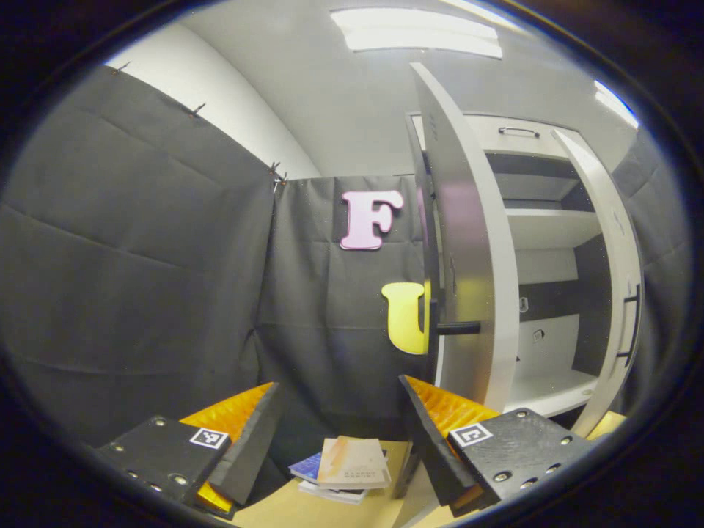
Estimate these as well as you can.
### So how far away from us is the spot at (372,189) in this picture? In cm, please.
That's 97.1cm.

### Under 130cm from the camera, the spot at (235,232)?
yes

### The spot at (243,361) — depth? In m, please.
Roughly 0.738m.

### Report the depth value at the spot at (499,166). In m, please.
About 0.448m from the camera.

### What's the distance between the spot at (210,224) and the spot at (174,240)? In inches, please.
Straight line: 6.5in.

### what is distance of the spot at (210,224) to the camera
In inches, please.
The camera is 27.8in from the spot at (210,224).

